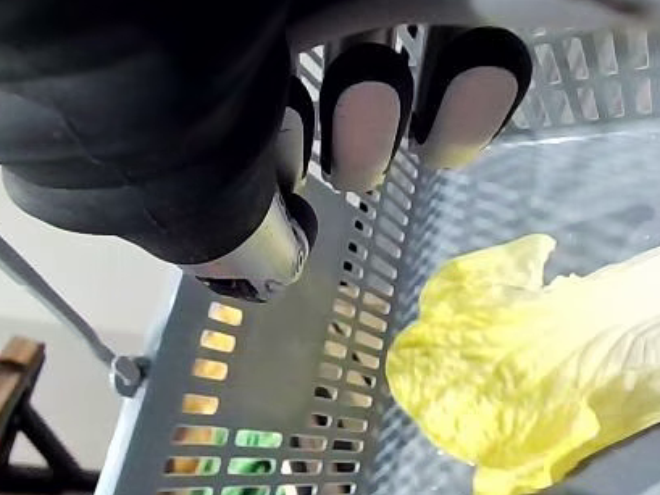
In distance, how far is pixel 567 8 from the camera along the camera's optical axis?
68 millimetres

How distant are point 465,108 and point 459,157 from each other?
0.054ft

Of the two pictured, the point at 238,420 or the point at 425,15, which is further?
the point at 238,420

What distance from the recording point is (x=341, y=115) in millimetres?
95

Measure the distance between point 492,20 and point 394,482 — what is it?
0.931 feet

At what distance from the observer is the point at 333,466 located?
0.28 meters

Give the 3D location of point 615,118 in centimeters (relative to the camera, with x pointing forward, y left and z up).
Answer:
(30.2, -16.6, 7.6)

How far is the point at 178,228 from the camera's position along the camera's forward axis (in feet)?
0.24

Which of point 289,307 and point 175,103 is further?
point 289,307

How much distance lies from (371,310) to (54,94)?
0.28m

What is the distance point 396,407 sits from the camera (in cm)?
31.5

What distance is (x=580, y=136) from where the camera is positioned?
320mm

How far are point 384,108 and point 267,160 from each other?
1.23 inches

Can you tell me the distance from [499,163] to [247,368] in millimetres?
225

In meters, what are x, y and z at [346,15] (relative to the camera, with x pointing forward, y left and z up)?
(0.072, -0.002, 0.035)

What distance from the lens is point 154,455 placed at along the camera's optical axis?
0.645 feet

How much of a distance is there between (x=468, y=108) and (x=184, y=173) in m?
0.06

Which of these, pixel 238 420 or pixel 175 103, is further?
pixel 238 420

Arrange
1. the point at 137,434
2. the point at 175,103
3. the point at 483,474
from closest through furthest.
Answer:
the point at 175,103 → the point at 137,434 → the point at 483,474

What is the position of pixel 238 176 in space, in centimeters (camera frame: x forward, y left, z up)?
(6.9, 1.3, 1.1)

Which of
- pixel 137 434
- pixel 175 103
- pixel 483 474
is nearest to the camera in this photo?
pixel 175 103

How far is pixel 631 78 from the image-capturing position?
276 mm

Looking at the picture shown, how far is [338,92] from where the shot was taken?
90 millimetres
